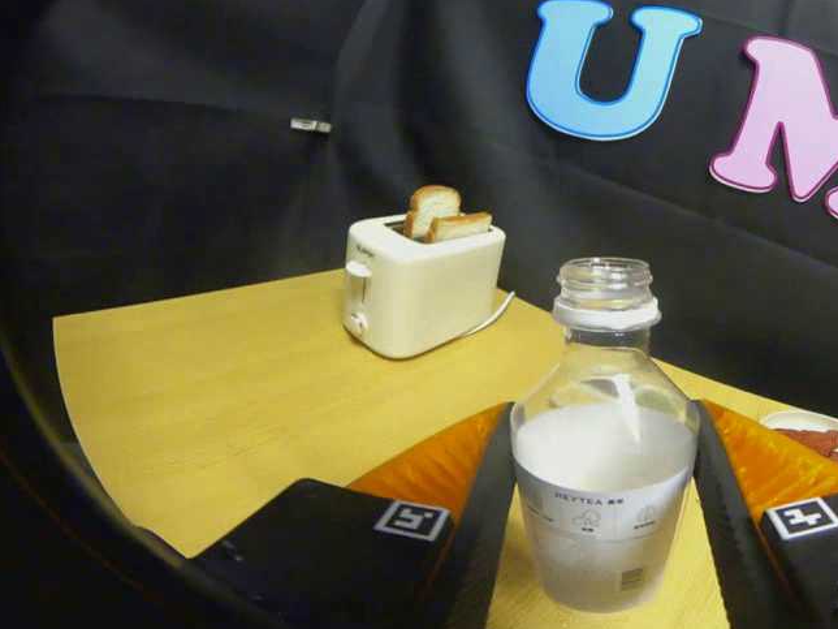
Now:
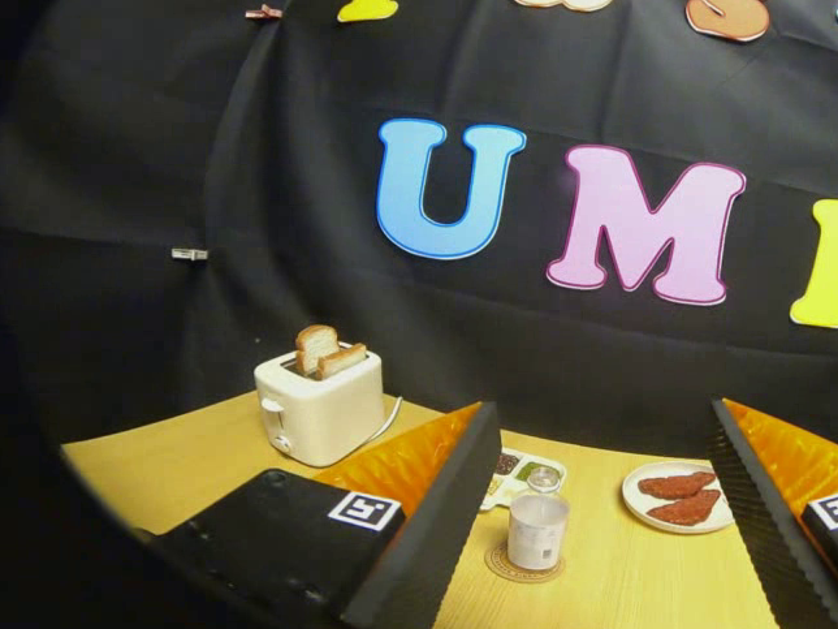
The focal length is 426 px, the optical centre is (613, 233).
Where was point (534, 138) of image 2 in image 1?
[710, 25]
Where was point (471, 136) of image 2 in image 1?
[641, 16]
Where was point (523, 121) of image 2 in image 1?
[699, 8]
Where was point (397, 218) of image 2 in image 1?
[549, 92]
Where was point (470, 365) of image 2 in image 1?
hidden
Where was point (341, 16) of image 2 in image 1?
out of view
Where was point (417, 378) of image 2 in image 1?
[539, 271]
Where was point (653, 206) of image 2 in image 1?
[837, 110]
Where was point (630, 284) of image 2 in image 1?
[801, 194]
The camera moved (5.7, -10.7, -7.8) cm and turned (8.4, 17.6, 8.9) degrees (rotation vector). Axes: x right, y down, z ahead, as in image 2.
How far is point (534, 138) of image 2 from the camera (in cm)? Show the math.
In image 1: (710, 25)
Lens distortion: too large to triangulate
Depth by eye ≈ 77.8 cm
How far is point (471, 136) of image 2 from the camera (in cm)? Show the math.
In image 1: (641, 16)
Lens distortion: too large to triangulate
Depth by eye ≈ 77.9 cm
